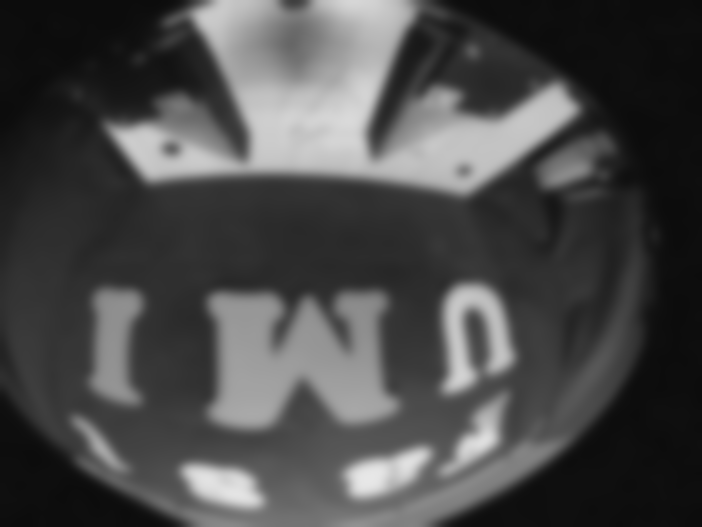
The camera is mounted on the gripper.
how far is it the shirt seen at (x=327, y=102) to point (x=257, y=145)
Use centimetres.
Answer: 20.6
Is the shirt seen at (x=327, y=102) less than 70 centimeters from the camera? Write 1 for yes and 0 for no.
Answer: 1
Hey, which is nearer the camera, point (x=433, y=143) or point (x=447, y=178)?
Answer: point (x=433, y=143)
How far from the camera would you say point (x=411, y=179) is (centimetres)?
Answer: 66.1
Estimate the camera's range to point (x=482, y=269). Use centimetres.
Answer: 61.1
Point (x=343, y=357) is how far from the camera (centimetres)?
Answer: 41.5
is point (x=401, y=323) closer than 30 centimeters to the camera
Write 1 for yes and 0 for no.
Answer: 0
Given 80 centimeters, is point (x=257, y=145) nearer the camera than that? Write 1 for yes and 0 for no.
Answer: 1
